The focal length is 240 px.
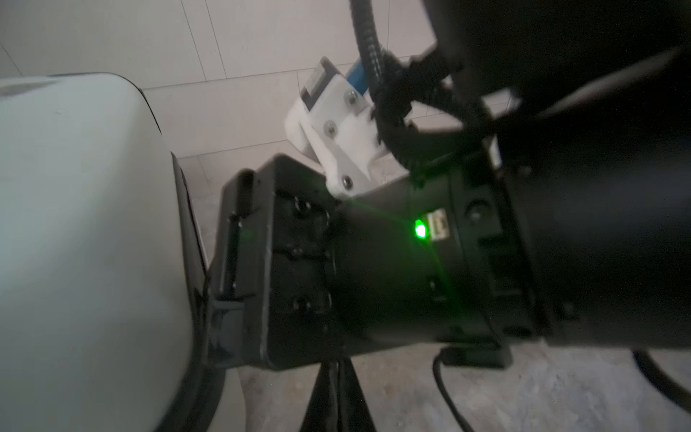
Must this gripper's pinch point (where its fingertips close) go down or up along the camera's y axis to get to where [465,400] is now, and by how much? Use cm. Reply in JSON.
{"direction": "down", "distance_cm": 7.4}

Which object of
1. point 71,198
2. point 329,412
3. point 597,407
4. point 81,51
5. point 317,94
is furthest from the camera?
point 81,51

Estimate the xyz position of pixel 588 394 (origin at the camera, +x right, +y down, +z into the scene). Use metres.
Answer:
(0.195, 0.119, 0.185)

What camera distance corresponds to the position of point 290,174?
0.085 meters

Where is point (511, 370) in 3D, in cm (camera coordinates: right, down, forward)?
(14.9, 11.1, 20.3)

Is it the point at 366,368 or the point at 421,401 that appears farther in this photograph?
the point at 366,368

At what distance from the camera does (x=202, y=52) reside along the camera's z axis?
1.486 ft

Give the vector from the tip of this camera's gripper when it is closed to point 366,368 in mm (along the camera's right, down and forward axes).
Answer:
(29, 64, 120)

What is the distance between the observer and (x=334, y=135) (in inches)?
4.31

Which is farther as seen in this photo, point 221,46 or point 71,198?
point 221,46

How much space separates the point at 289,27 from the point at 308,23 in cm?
3.9

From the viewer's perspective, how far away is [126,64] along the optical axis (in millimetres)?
441

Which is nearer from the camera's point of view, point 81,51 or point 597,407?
point 597,407

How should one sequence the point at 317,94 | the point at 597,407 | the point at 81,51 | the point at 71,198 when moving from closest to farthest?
the point at 71,198 < the point at 317,94 < the point at 597,407 < the point at 81,51

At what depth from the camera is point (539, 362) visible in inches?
8.09

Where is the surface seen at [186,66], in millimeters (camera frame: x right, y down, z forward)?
(-282, -289, 458)

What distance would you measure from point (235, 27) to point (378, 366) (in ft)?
1.850

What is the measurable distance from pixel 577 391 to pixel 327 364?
23.0 centimetres

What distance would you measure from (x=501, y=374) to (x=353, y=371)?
0.625ft

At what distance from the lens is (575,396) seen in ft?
0.607

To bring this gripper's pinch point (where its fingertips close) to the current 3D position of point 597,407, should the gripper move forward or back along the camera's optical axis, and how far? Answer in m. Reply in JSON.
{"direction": "forward", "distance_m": 0.085}

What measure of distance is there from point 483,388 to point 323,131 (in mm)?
221

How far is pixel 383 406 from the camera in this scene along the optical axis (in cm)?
18.9

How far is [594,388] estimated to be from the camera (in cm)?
18.8

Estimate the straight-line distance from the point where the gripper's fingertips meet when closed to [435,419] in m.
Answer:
0.142

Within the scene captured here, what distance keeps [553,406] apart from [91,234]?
294 millimetres

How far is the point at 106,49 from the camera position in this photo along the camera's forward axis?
427mm
